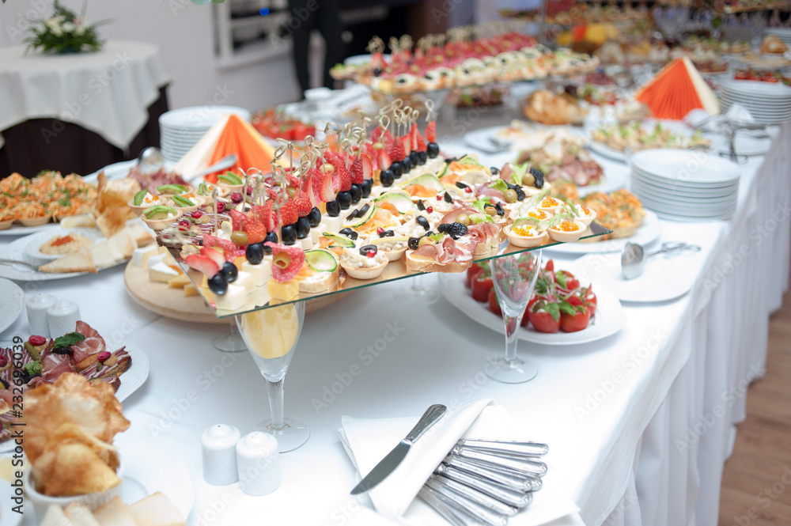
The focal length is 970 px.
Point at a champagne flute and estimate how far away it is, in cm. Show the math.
Pixel: (275, 363)
Endpoints: (269, 308), (285, 452)
Span in the image = √((285 − 269)² + (452 − 308)²) = 145 px
Actual span ≈ 17.4 cm
Depth = focal length × actual span ÷ span in the image = 970 × 17.4 ÷ 145 = 116.4 cm
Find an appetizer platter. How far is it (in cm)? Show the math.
Pixel: (544, 308)
Endpoints: (441, 291), (625, 319)
Span in the image = √((625 − 441)² + (319 − 291)²) = 186 px
Actual span ≈ 27.9 cm
Depth = focal length × actual span ÷ span in the image = 970 × 27.9 ÷ 186 = 145.5 cm
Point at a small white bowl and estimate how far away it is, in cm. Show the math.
Pixel: (66, 501)
Endpoints: (26, 497), (120, 490)
Span in the image = √((120 − 26)² + (497 − 490)²) = 94 px
Actual span ≈ 9.6 cm
Depth = focal length × actual span ÷ span in the image = 970 × 9.6 ÷ 94 = 99.1 cm
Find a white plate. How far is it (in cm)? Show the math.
Pixel: (493, 322)
Endpoints: (443, 295), (622, 325)
Span in the image = √((622 − 443)² + (325 − 295)²) = 181 px
Actual span ≈ 27.6 cm
Depth = focal length × actual span ÷ span in the image = 970 × 27.6 ÷ 181 = 147.9 cm
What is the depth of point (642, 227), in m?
1.797
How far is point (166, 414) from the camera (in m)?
1.253
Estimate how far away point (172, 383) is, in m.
1.317
